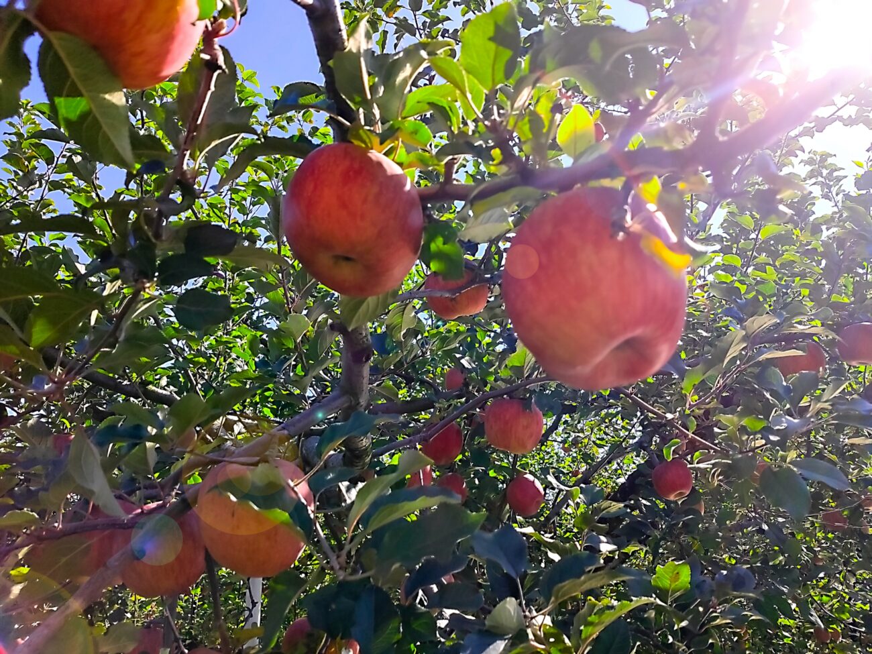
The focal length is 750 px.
**Question:** Is the apple at pixel (x=595, y=291) small enough across to fit a 2 inches opening?
a. No b. Yes
**Answer:** a

**Question:** distance camera the green leaf at pixel (x=86, y=98)
a. 6.0 inches b. 11.3 inches
**Answer:** b

